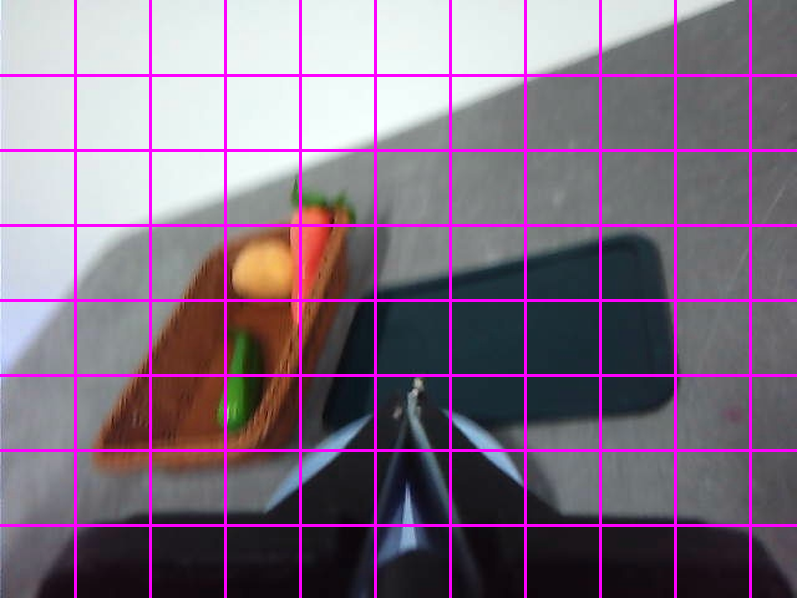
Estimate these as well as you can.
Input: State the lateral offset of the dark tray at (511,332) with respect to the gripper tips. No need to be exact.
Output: right: 77 millimeters
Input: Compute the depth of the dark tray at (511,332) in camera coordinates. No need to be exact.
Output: 422 millimeters
